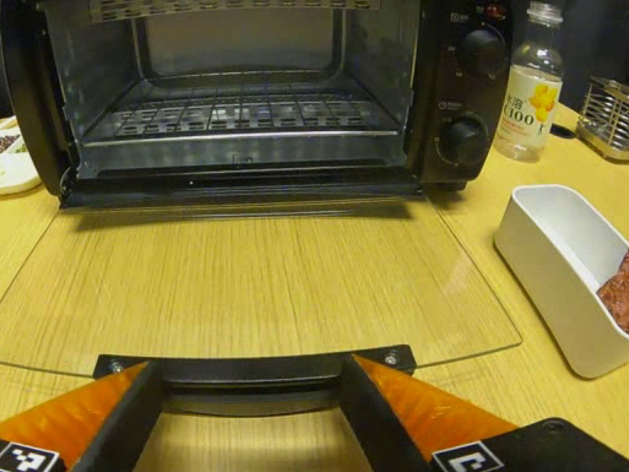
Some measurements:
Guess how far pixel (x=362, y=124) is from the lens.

From where the picture was taken, pixel (x=362, y=124) is about 27.5 cm away.

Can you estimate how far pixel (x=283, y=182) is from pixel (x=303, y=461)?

The estimated distance from pixel (x=283, y=182) to pixel (x=303, y=461) is 19.4 cm.

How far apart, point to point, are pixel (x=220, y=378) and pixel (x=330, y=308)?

Measured point to point, pixel (x=220, y=378) and pixel (x=330, y=308) are 7.9 cm apart.

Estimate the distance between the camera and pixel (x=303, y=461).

Measured from the camera, pixel (x=303, y=461) is 13.8 cm away.

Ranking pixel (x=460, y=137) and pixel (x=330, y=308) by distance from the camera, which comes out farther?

Checking pixel (x=460, y=137) against pixel (x=330, y=308), the farther from the camera turns out to be pixel (x=460, y=137).

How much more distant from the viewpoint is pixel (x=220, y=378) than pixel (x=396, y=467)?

The depth gap between pixel (x=396, y=467) and the farther pixel (x=220, y=378) is 6.0 cm.

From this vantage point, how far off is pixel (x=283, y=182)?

The distance from the camera to pixel (x=283, y=182) comes out to 26.2 cm.

